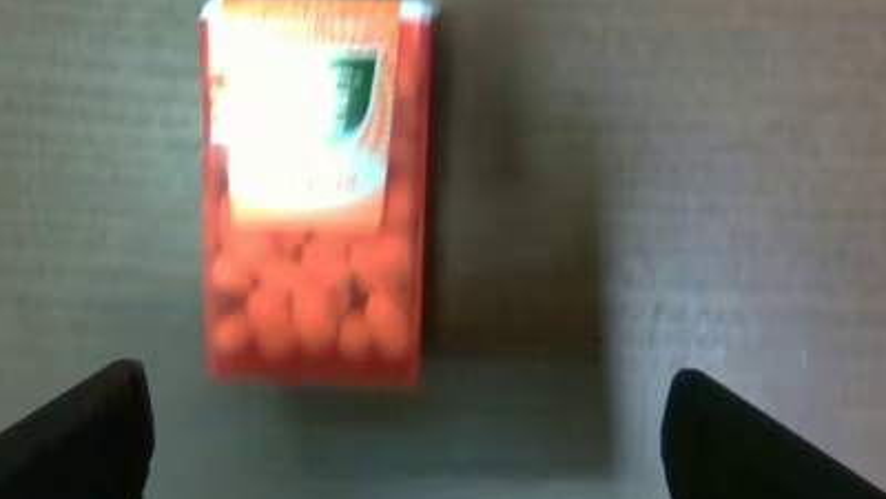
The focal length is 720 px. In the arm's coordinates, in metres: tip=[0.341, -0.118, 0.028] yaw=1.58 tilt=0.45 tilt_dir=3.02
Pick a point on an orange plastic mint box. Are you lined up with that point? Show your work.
Orange plastic mint box: pixel (315, 58)
Where the gripper would land: (393, 359)
Error right in the image ≈ -0.014 m
Error up in the image ≈ 0.050 m
Image right, in the arm's axes = (cos(yaw), sin(yaw)) = (cos(1.58), sin(1.58)) = (-0.009, 1.000)
Image up, in the arm's axes = (-sin(yaw), cos(yaw)) = (-1.000, -0.009)
Move = error right × image right + error up × image up = -0.014 × (-0.009, 1.000) + 0.050 × (-1.000, -0.009) = (-0.050, -0.014) m
Target = tip + move = (0.341, -0.118) + (-0.050, -0.014) = (0.291, -0.132) m
Length of the move = √((-0.050)² + (-0.014)²) = 0.052 m
Lined up (within 0.02 m)? 0.052 ≥ 0.02, so no
